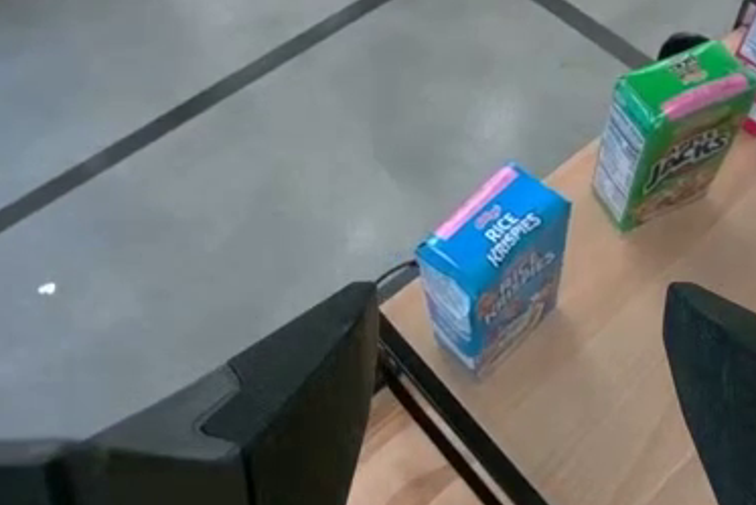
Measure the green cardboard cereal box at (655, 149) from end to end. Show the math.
Physical span ≈ 13.5 cm
Endpoints: (617, 226), (710, 41)
Apparent span = √((710 − 617)² + (226 − 41)²) = 207 px
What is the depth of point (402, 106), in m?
1.900
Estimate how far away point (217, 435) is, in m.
0.059
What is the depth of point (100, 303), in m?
1.588
